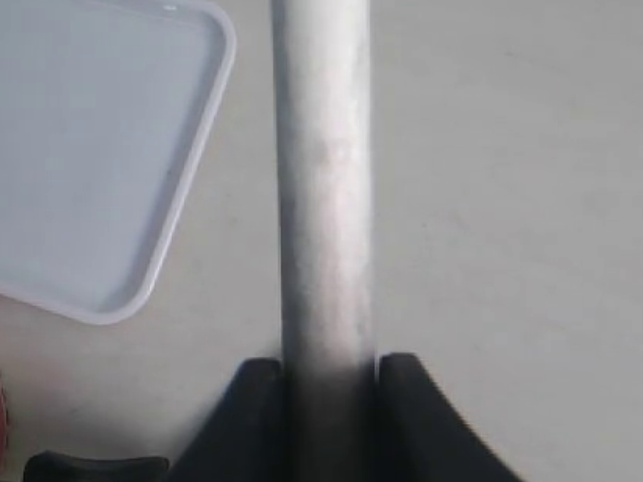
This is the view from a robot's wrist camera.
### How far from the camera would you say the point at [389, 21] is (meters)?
0.433

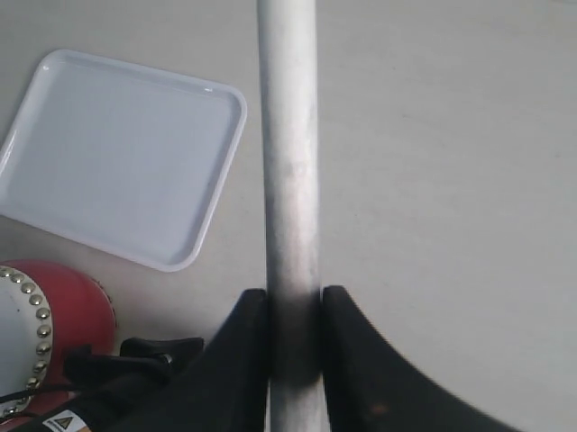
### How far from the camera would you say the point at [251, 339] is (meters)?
0.089

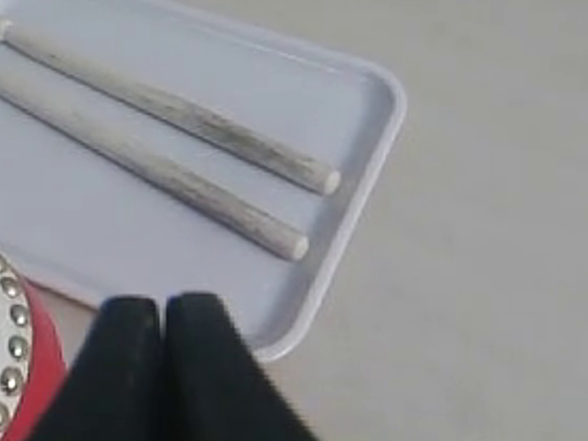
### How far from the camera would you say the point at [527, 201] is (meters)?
0.548

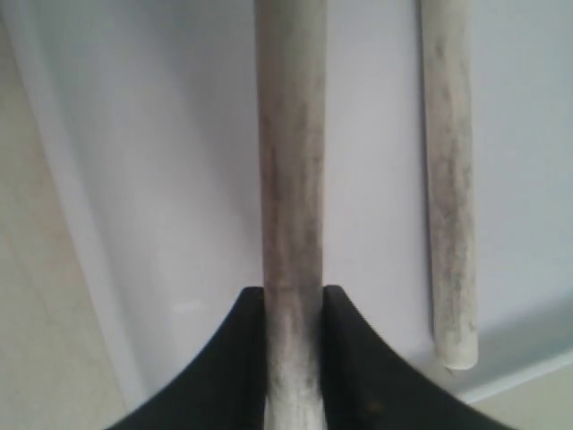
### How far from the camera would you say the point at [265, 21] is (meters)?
0.084

